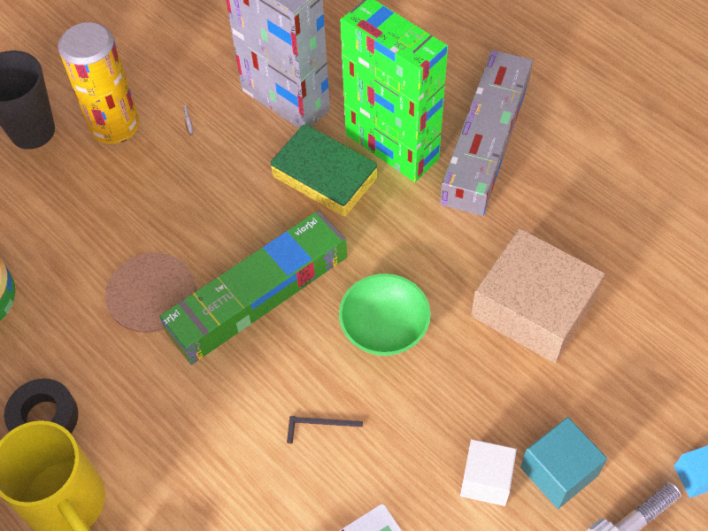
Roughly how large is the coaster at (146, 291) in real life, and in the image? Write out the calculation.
Real size ≈ 8.4 cm
Endpoints: (119, 324), (174, 258)
Size in the image = √((174 − 119)² + (324 − 258)²) = 86 px
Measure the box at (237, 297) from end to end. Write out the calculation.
Real size ≈ 18.7 cm
Endpoints: (173, 342), (337, 229)
Size in the image = √((337 − 173)² + (342 − 229)²) = 199 px
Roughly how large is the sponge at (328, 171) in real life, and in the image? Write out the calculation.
Real size ≈ 9.6 cm
Endpoints: (283, 146), (365, 192)
Size in the image = √((365 − 283)² + (192 − 146)²) = 94 px
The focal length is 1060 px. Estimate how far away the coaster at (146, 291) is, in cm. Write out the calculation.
Depth = focal length × real size ÷ size in the image = 1060 × 8.4 ÷ 86 = 103.5 cm
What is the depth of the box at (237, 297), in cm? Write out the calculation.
Depth = focal length × real size ÷ size in the image = 1060 × 18.7 ÷ 199 = 99.6 cm
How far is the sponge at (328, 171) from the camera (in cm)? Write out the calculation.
Depth = focal length × real size ÷ size in the image = 1060 × 9.6 ÷ 94 = 108.3 cm
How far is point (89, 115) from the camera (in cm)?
107.3
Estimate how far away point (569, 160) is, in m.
1.093
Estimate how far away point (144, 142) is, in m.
1.117
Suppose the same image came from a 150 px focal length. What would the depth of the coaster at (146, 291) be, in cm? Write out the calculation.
Depth = focal length × real size ÷ size in the image = 150 × 8.4 ÷ 86 = 14.7 cm
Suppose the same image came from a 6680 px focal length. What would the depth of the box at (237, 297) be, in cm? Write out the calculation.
Depth = focal length × real size ÷ size in the image = 6680 × 18.7 ÷ 199 = 627.7 cm
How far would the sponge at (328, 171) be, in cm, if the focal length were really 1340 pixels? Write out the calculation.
Depth = focal length × real size ÷ size in the image = 1340 × 9.6 ÷ 94 = 136.9 cm
